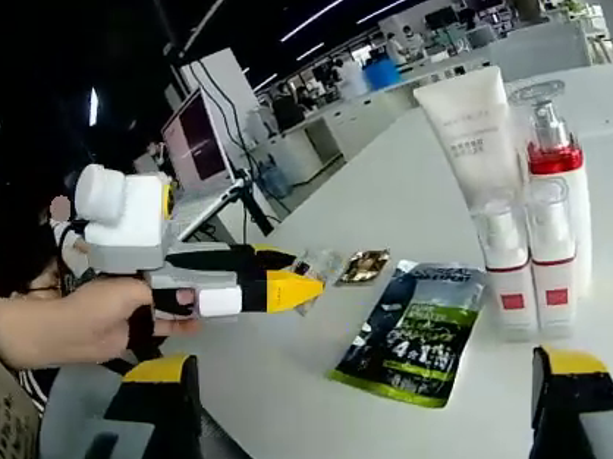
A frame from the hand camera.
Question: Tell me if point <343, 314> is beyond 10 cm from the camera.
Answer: Yes.

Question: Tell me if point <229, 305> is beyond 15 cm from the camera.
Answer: Yes.

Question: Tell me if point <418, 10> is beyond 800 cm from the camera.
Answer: No.

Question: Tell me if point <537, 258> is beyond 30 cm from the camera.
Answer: No.

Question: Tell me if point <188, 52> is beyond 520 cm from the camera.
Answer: No.

